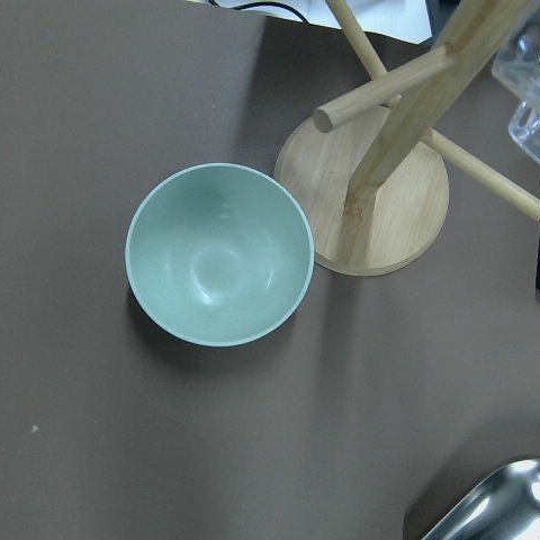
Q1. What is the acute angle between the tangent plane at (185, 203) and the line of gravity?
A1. approx. 33°

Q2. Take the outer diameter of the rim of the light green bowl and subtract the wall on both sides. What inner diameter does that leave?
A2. approx. 4.9 in

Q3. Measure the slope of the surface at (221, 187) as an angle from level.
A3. approx. 56°

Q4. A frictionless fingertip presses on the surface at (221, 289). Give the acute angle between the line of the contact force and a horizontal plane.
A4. approx. 89°

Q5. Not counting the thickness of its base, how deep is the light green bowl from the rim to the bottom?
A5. approx. 1.9 in

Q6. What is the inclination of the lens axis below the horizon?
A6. approx. 80°

